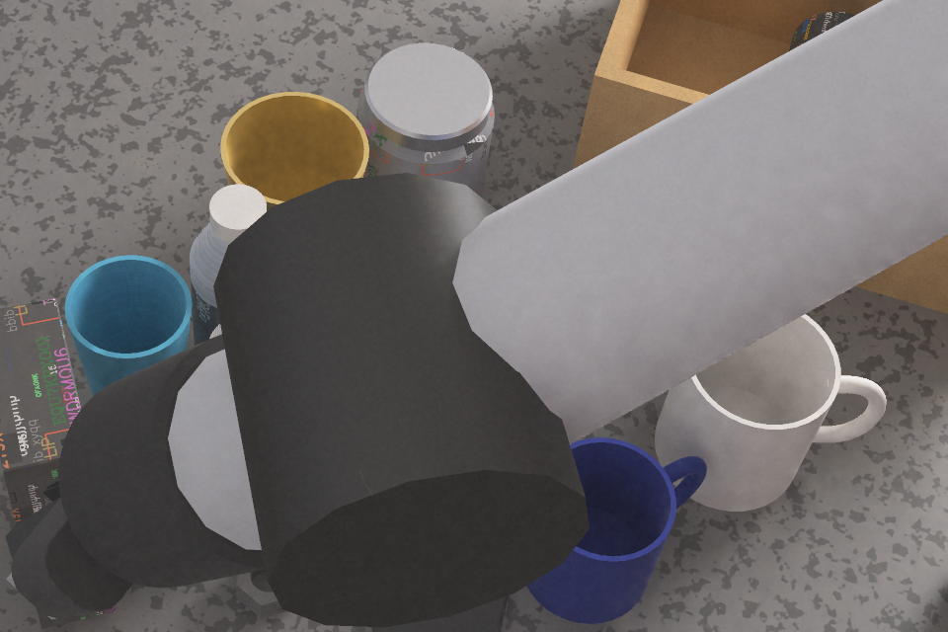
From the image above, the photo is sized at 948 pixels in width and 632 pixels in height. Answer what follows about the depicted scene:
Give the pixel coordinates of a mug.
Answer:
(767, 395)

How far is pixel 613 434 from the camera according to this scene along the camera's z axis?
104.1 cm

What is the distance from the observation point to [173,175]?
1116mm

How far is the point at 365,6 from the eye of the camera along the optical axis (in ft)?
3.988

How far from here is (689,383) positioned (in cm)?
96.0

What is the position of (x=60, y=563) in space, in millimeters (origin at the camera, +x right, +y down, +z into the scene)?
(-127, 76, 539)

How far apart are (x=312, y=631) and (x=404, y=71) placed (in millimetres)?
337

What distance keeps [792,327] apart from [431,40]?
35.3 cm

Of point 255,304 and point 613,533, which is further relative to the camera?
point 613,533

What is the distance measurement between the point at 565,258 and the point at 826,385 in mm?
592

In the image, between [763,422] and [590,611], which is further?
[763,422]

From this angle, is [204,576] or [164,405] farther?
[204,576]

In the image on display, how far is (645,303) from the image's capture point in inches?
16.57

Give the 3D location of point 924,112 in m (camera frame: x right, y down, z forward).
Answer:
(0.109, -0.049, 0.426)

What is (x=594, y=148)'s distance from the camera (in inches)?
42.91

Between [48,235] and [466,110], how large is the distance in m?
0.270

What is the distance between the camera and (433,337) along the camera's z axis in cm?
41.2

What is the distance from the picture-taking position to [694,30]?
4.037 feet
